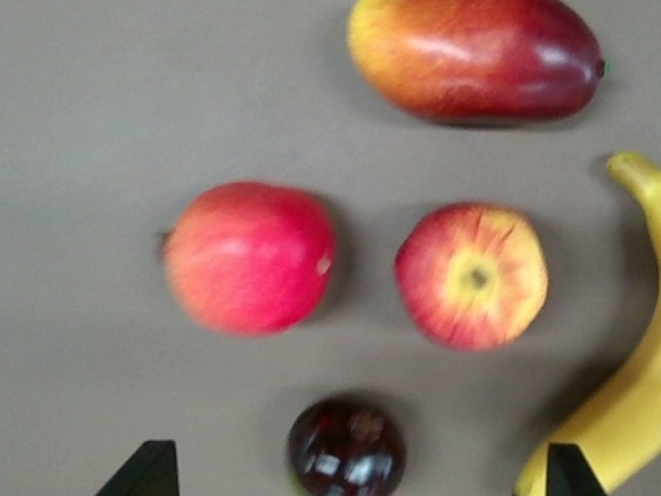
- Scanning the image like a line of Arabic text, which would you come to first, the banana or the dark round fruit seen at (348,451)?
A) the dark round fruit
B) the banana
- B)
- Suppose two grippers wait at opposite side edges of the image. Which one, right or left, has the longer reach to the banana?
A) right
B) left
- B)
- Suppose a caption reads 'the dark round fruit seen at (348,451) appears on the right side of the apple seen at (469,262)'. Is the caption in error?
A) no
B) yes
- B)
- Swinging the camera left or right would put the apple farther from the centre of view. Which is it?
A) left
B) right
- A)
- Which is safer from a crop that removes the bottom part of the photo, the apple or the dark round fruit seen at (348,451)?
A) the dark round fruit
B) the apple
- B)
- Picture a shutter sliding up over the image from the bottom. Which gets covered first: the banana or the apple?
A) the banana
B) the apple
- A)
